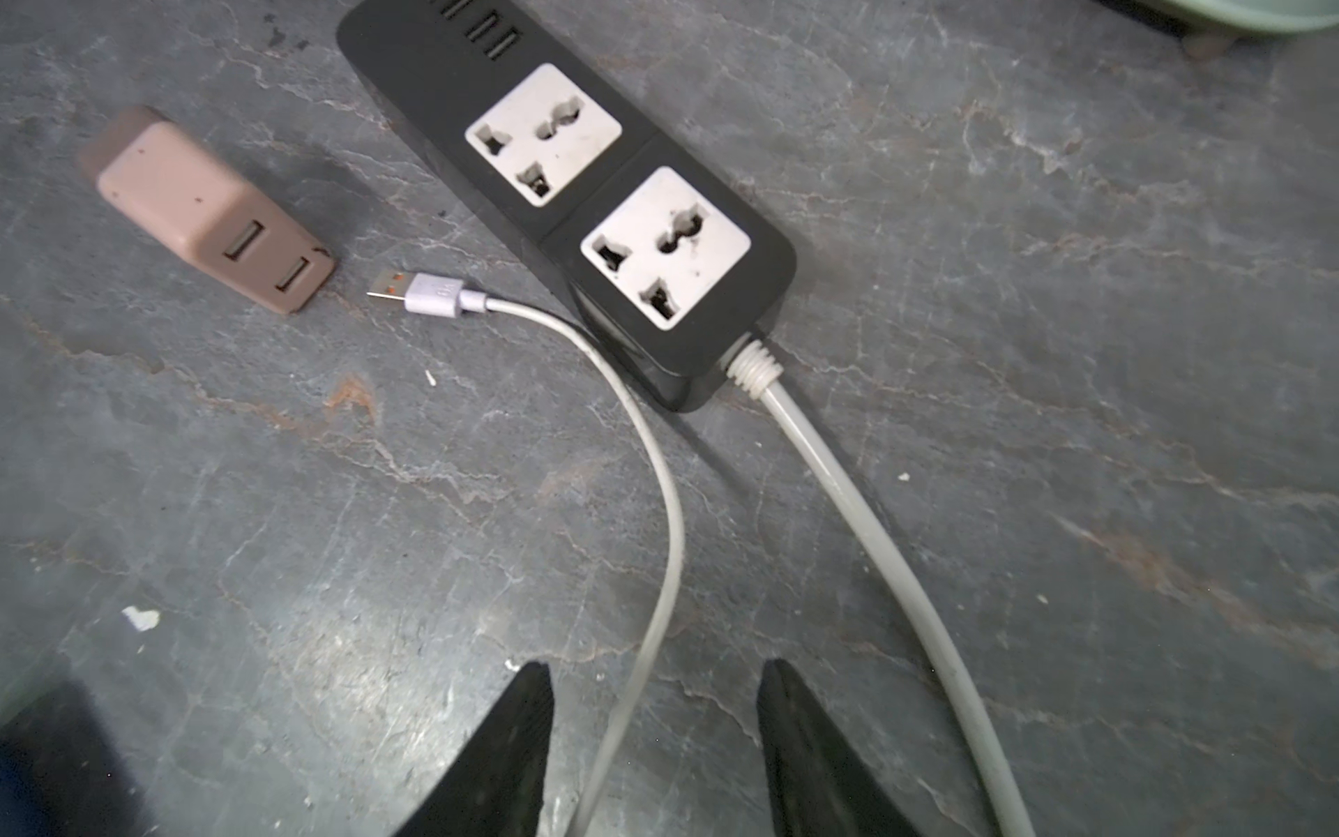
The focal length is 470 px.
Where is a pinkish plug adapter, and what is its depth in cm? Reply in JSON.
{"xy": [203, 210], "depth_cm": 12.3}
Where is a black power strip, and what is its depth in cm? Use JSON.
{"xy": [579, 189], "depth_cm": 13.0}
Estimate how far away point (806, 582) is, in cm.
13.4
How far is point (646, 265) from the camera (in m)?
0.124
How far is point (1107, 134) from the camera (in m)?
0.163
